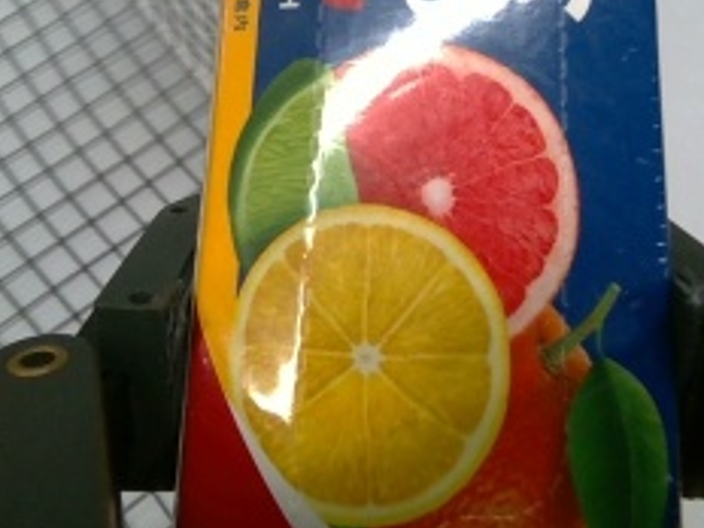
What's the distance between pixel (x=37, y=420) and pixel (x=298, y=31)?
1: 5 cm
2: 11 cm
1
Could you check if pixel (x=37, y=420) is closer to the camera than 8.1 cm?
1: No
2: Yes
2
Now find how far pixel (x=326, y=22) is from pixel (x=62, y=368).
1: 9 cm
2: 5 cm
2
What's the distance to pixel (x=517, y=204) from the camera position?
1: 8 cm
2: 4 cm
1
